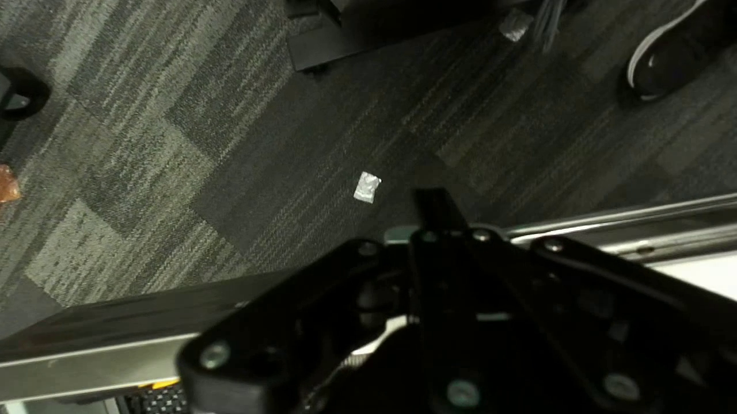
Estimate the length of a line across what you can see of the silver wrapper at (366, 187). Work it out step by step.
Physical size ≈ 7.1 cm
Endpoints: (361, 201), (372, 174)
Size in the image = √((372 − 361)² + (201 − 174)²) = 29 px
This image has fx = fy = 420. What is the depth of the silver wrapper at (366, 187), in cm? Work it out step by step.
Distance = focal length × physical size ÷ size in the image = 420 × 7.1 ÷ 29 = 102.8 cm
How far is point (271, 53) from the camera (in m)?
1.01
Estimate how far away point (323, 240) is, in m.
1.06
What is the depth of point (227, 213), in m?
1.09
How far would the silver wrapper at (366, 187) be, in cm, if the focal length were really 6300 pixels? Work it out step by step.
Distance = focal length × physical size ÷ size in the image = 6300 × 7.1 ÷ 29 = 1542.4 cm
